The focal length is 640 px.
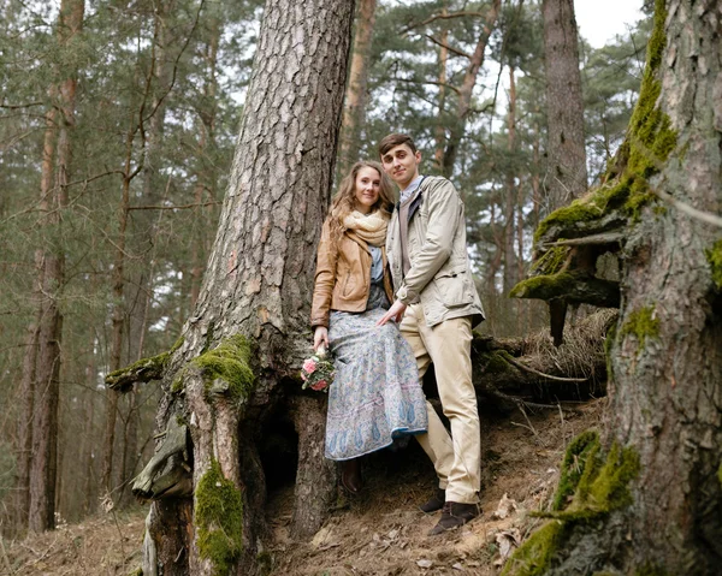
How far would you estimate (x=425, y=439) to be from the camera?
4.15 m

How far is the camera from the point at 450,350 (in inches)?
160

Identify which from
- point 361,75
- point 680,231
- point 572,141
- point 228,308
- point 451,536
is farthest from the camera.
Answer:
point 361,75

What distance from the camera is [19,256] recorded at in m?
8.62

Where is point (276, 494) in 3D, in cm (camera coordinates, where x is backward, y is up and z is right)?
(-501, -163, -67)

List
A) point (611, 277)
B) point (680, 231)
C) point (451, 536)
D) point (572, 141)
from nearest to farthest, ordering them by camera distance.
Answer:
1. point (680, 231)
2. point (451, 536)
3. point (611, 277)
4. point (572, 141)

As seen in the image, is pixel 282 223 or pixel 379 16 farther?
pixel 379 16

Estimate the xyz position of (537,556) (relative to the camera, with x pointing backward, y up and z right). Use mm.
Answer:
(-2643, -1112, 731)

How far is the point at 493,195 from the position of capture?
21.6m

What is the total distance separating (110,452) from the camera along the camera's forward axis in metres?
7.27

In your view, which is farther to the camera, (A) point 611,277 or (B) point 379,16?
(B) point 379,16

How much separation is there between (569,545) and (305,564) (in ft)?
6.52

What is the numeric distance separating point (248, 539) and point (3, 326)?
8.90m

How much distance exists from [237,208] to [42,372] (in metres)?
5.04

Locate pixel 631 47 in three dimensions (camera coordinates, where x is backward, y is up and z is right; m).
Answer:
(-17.48, 6.60, 7.41)

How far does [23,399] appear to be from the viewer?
1037cm

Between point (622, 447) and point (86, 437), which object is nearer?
point (622, 447)

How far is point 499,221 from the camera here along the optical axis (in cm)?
2267

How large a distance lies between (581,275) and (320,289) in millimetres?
1970

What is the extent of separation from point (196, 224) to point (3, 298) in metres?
2.79

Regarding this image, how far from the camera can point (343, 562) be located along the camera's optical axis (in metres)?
3.87

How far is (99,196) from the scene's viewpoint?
9.62 meters

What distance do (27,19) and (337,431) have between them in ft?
25.4
